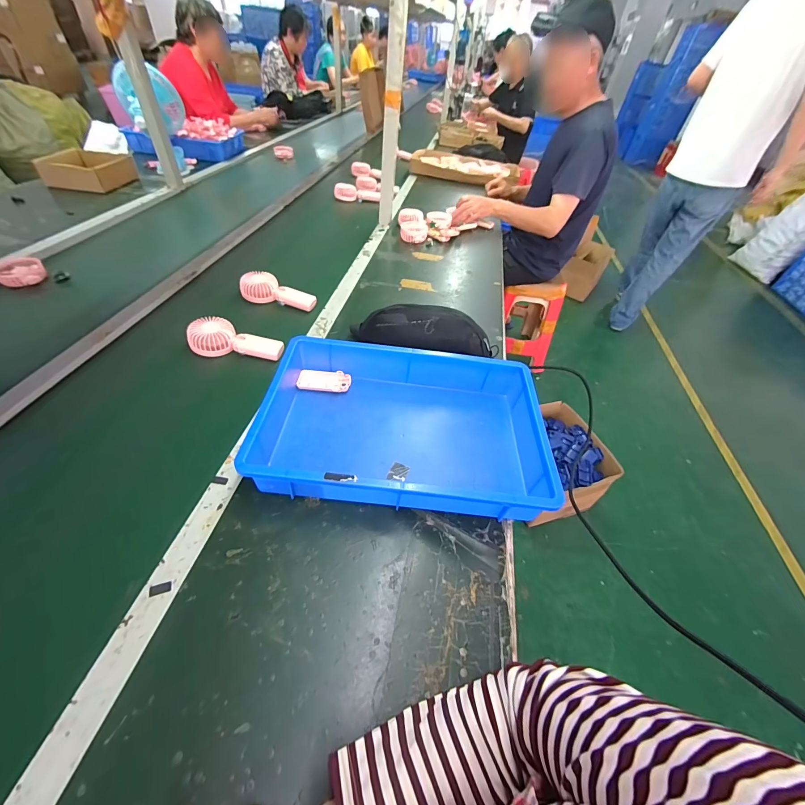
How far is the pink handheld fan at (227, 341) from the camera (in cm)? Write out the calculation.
Opposite edges: (185, 337), (283, 343)
Physical size ≈ 19.6 cm
Size in the image = √((283 − 185)² + (343 − 337)²) = 98 px
Focal length ≈ 350 px
Depth = focal length × physical size ÷ size in the image = 350 × 19.6 ÷ 98 = 70.0 cm
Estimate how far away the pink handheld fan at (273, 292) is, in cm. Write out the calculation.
Opposite edges: (239, 284), (316, 297)
Physical size ≈ 18.7 cm
Size in the image = √((316 − 239)² + (297 − 284)²) = 78 px
Depth = focal length × physical size ÷ size in the image = 350 × 18.7 ÷ 78 = 83.9 cm
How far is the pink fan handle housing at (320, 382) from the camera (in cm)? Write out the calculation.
Opposite edges: (296, 380), (351, 382)
Physical size ≈ 10.3 cm
Size in the image = √((351 − 296)² + (382 − 380)²) = 55 px
Depth = focal length × physical size ÷ size in the image = 350 × 10.3 ÷ 55 = 65.5 cm
